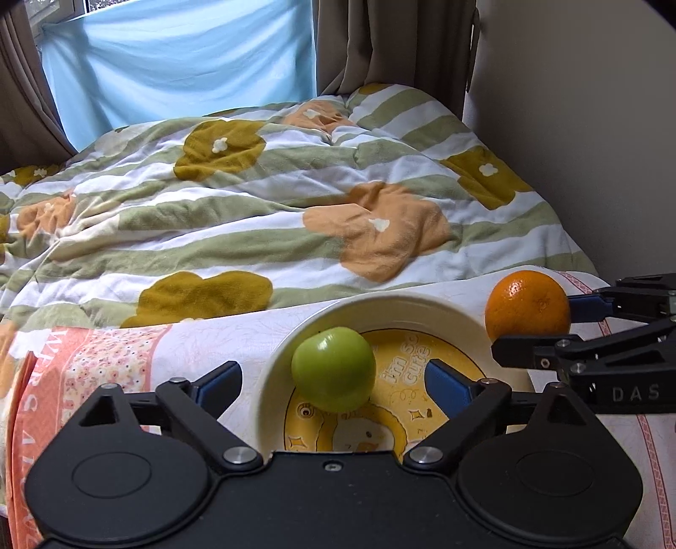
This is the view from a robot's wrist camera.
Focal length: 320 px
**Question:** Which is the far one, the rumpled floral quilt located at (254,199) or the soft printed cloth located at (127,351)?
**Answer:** rumpled floral quilt

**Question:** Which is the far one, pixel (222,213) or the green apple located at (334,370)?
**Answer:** pixel (222,213)

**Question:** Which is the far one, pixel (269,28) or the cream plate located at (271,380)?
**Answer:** pixel (269,28)

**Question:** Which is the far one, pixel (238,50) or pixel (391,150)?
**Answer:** pixel (238,50)

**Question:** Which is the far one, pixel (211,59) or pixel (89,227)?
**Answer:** pixel (211,59)

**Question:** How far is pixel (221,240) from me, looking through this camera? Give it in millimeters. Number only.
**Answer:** 555

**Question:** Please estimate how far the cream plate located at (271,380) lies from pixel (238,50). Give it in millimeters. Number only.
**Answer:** 1305

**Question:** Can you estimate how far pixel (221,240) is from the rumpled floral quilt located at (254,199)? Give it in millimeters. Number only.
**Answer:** 137

